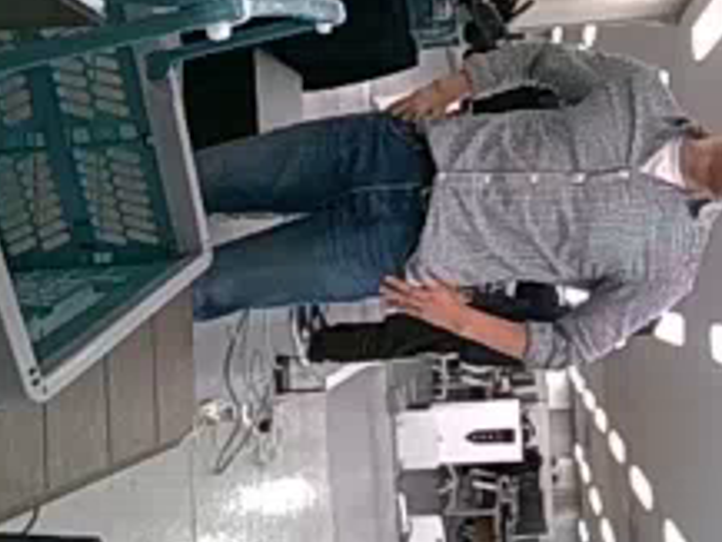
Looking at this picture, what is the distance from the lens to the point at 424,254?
1.322 meters

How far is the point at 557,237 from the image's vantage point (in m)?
1.262

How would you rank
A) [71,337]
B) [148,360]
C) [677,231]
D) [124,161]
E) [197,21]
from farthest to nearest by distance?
[677,231], [148,360], [124,161], [71,337], [197,21]

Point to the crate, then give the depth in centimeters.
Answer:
[41,214], 50.2 centimeters

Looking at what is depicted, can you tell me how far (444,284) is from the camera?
1.352 meters

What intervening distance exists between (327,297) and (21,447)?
85.8 cm

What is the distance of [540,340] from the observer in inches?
50.40

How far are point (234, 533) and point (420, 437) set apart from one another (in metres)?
2.772

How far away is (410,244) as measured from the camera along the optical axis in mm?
1327

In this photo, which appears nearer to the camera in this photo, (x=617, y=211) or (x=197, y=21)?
(x=197, y=21)

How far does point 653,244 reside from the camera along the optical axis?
4.064 feet

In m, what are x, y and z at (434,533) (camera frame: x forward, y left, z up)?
(5.858, -0.611, -2.174)

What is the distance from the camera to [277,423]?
3.174 m

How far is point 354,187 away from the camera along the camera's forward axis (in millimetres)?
1366

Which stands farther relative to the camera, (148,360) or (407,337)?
(407,337)

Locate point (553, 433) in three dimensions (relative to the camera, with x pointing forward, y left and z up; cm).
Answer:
(639.2, -176.6, -149.6)

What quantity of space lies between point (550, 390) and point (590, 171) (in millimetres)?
5456

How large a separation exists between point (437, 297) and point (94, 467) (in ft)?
2.505
